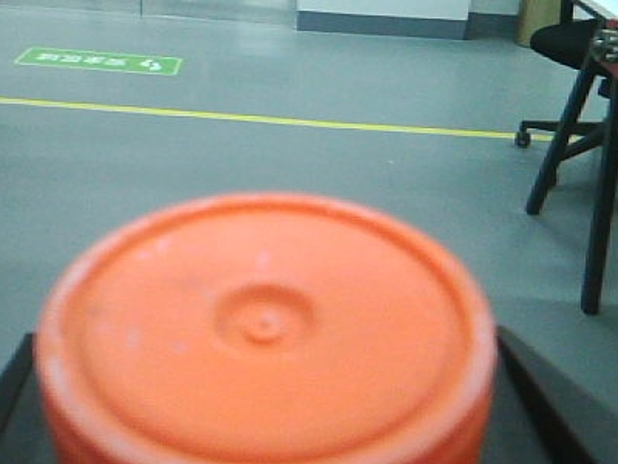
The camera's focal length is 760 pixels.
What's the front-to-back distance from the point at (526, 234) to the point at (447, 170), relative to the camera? Close to 0.39m.
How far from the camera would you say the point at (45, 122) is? I'd estimate 2.91m.
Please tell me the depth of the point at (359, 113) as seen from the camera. 3.30m or so.
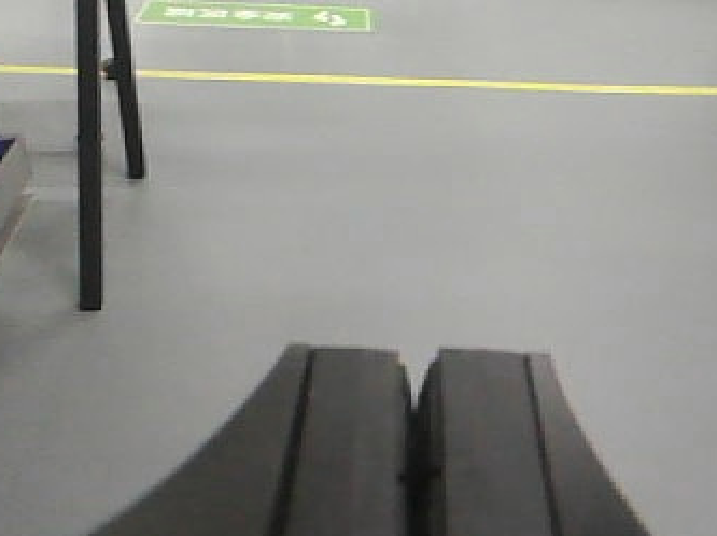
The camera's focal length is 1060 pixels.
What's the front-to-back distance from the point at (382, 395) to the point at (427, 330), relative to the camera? Close to 1.76m.
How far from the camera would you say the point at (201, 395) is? I'd estimate 1.69m.
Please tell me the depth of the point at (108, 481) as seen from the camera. 1.53m or so.
